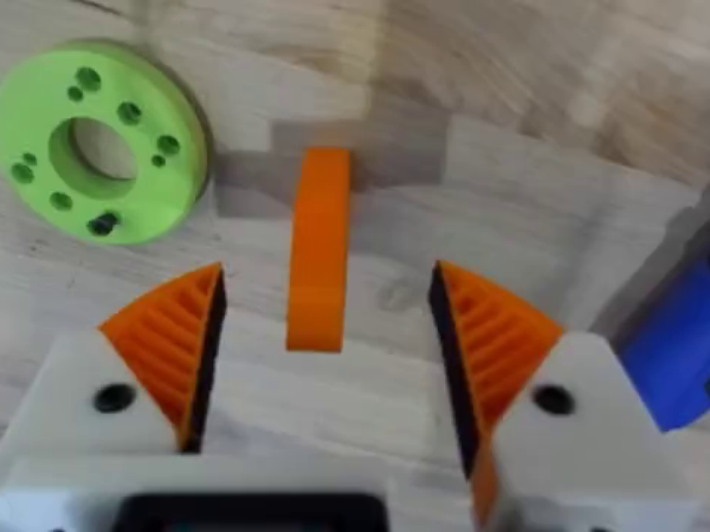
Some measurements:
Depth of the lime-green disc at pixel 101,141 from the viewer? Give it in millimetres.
236 millimetres
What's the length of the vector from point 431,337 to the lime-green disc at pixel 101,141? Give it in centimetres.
19.4 centimetres
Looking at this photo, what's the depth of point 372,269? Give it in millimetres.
276 millimetres
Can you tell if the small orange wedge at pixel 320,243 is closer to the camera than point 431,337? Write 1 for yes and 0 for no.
1
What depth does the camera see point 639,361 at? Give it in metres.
0.265 metres
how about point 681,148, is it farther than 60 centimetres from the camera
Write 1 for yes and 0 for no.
0
